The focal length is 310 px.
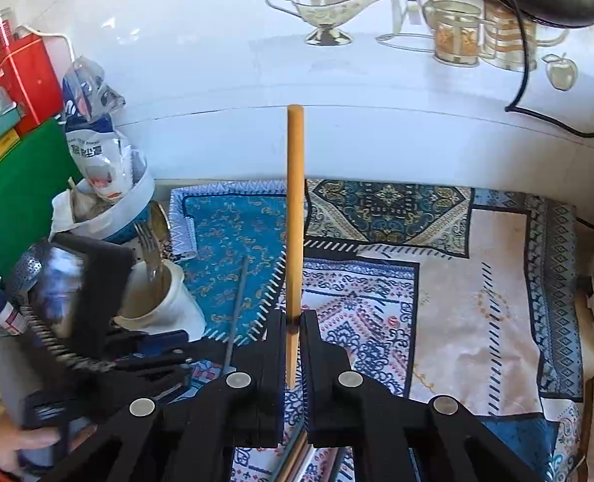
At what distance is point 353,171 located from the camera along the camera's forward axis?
1.365ft

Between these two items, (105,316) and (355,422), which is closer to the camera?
(355,422)

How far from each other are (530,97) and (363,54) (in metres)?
0.207

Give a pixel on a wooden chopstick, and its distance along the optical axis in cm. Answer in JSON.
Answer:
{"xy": [294, 215], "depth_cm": 9.8}

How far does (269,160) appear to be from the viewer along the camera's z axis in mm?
444

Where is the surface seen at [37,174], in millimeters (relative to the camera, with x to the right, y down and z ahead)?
(-472, -124, 400)

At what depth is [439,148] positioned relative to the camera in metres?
0.348

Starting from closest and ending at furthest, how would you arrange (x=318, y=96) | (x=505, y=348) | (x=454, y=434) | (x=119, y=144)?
1. (x=454, y=434)
2. (x=505, y=348)
3. (x=318, y=96)
4. (x=119, y=144)

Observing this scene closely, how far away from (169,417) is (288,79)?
0.370 meters

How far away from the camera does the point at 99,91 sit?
1.074 feet

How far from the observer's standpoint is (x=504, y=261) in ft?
1.169

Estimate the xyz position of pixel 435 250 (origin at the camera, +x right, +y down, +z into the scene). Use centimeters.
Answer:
(18.6, 1.3, 38.1)

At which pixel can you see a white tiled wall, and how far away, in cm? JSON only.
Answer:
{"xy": [221, 41], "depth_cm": 31.8}

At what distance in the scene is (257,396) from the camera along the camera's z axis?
7.4cm

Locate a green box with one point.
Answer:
[13, 205]

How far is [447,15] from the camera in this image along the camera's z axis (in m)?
0.225

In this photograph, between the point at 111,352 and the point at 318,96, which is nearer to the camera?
the point at 111,352

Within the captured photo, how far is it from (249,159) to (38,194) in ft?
1.327

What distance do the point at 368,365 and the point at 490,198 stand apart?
0.277m

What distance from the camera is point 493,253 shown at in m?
0.367
